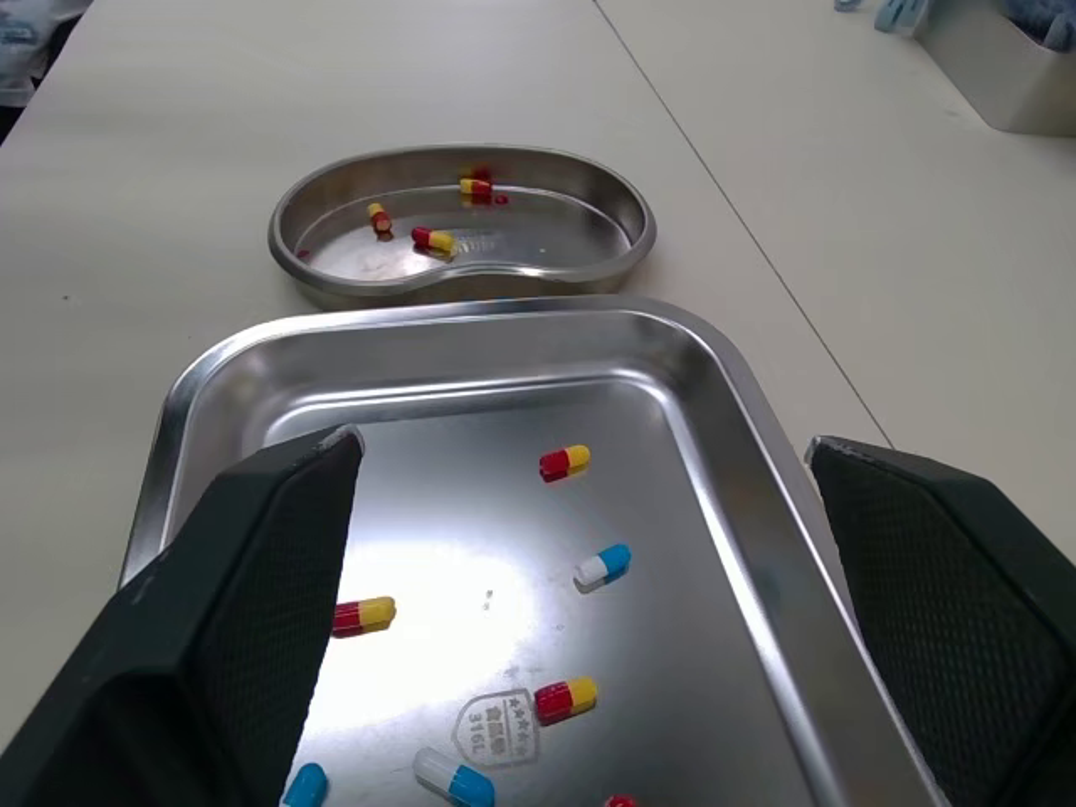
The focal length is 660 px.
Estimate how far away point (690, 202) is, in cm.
36.2
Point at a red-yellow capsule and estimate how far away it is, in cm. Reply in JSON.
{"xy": [375, 210], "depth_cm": 32.8}
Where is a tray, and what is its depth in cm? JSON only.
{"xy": [565, 227], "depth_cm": 33.6}
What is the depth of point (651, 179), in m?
0.38
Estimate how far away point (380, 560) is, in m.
0.21
